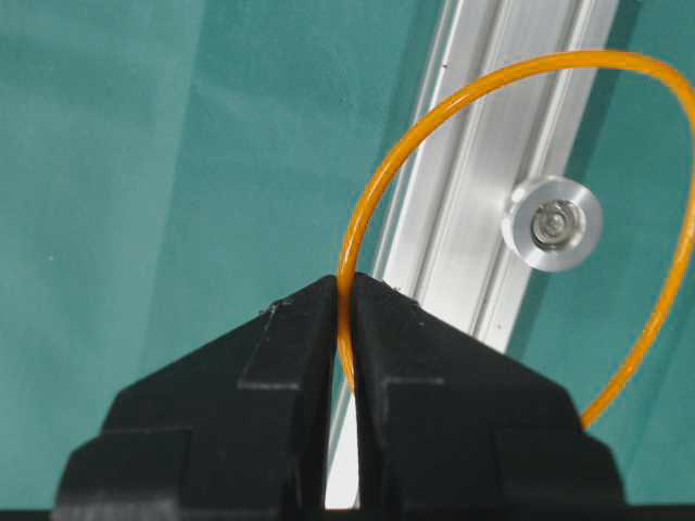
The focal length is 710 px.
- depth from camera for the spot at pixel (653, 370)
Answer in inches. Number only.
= 13.4
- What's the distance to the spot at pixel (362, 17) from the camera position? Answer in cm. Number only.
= 27.8
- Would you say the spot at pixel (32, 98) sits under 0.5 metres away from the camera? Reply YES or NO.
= YES
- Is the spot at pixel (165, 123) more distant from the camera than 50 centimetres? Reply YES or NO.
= NO
